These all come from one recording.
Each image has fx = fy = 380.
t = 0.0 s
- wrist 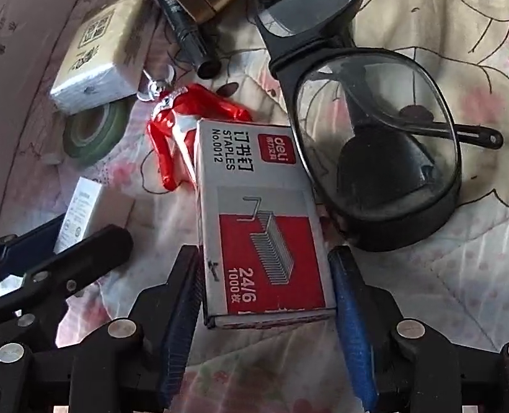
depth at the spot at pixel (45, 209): 21.8 centimetres
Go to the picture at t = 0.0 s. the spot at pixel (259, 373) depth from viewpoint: 13.5 centimetres
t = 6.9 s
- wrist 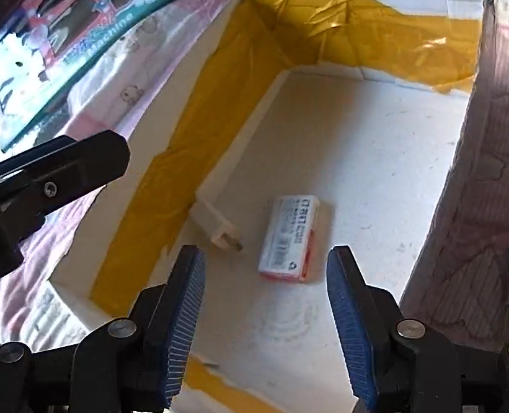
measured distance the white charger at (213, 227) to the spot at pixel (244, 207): 4.4 centimetres
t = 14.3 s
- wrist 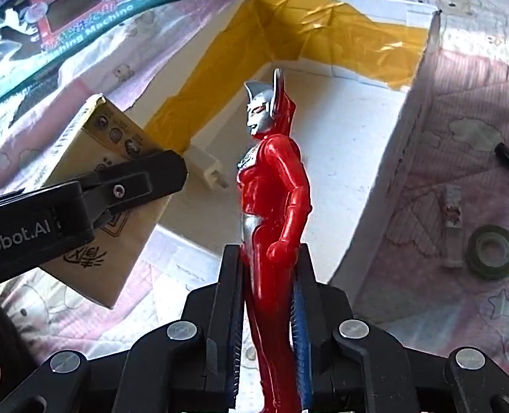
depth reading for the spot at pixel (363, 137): 39.1 centimetres
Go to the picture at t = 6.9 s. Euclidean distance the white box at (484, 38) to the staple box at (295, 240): 20.0 centimetres
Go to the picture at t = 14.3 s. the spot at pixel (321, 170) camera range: 37.9 centimetres
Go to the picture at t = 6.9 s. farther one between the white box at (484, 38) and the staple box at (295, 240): The staple box
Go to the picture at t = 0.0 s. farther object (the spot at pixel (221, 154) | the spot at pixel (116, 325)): The spot at pixel (221, 154)
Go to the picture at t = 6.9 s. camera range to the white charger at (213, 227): 32.3 centimetres
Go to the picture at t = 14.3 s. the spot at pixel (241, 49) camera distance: 42.9 centimetres
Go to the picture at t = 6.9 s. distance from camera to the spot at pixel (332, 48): 32.9 centimetres
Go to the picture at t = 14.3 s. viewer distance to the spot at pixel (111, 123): 14.8 centimetres
